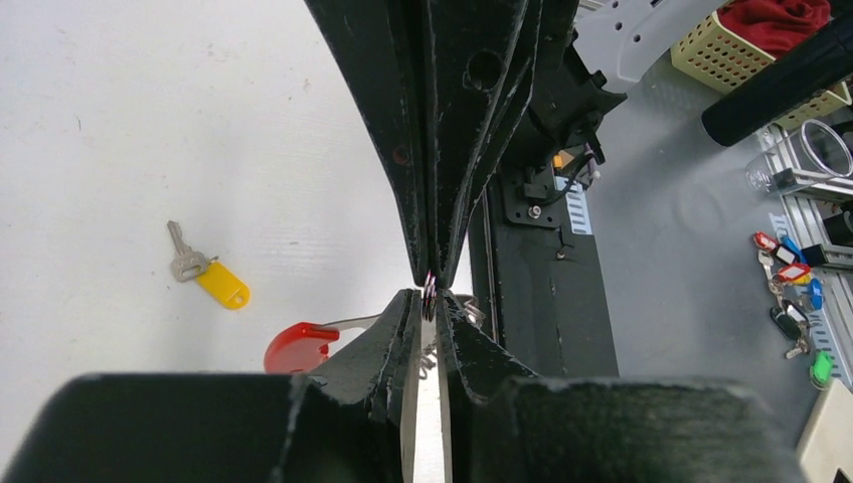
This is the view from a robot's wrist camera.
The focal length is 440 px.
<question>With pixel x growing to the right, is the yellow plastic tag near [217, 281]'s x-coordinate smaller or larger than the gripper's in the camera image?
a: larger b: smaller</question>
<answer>b</answer>
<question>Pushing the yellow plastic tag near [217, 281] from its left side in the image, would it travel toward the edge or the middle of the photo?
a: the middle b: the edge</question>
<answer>a</answer>
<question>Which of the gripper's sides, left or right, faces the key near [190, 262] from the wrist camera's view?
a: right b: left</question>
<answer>b</answer>
